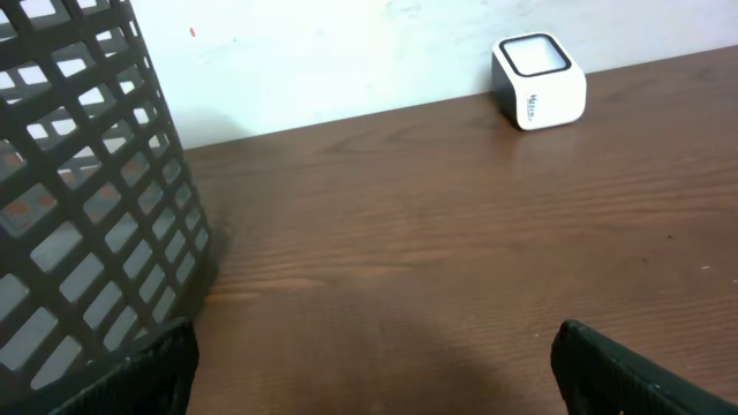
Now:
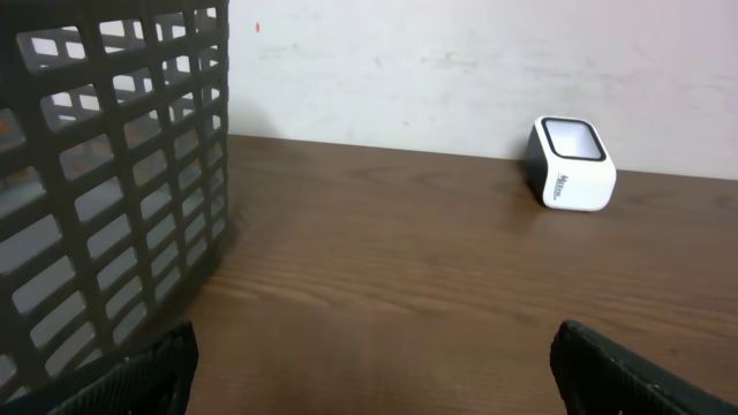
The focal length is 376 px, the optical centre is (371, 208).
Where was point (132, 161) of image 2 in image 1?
[80, 202]
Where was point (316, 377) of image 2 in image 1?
[328, 353]
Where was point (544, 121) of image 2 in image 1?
[502, 45]
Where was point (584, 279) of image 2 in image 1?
[572, 191]
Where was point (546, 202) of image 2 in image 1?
[522, 126]
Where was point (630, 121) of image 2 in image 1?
[590, 19]
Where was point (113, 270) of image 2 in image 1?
[99, 307]
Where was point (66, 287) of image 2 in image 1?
[53, 335]
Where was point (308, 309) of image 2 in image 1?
[309, 292]
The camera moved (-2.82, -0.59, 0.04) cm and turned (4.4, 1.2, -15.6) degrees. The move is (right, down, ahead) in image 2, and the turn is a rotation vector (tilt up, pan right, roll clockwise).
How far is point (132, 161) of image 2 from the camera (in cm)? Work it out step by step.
Match in image 1: (80, 202)
Lens distortion: small
Without the rotation = (80, 202) rotated by (-4.4, -1.2, 15.6) degrees = (78, 151)
Parallax in x = 78 - 132 = -54 px
Pixels from centre = 78 - 371 = -293 px
Depth = (focal length · move right - pixels from centre · move ahead) / parallax = (376 · (-2.82) - (-293) · 0.04) / (-54) = (-1060.32 - (-11.72)) / (-54) = -1048.6 / (-54) = 19.4 cm
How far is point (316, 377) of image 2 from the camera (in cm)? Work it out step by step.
Match in image 1: (328, 353)
Lens distortion: small
Without the rotation = (328, 353) rotated by (-4.4, -1.2, 15.6) degrees = (276, 369)
Parallax in x = 276 - 316 = -40 px
Pixels from centre = 276 - 371 = -95 px
Depth = (focal length · move right - pixels from centre · move ahead) / parallax = (376 · (-2.82) - (-95) · 0.04) / (-40) = (-1060.32 - (-3.8)) / (-40) = -1056.52 / (-40) = 26.4 cm
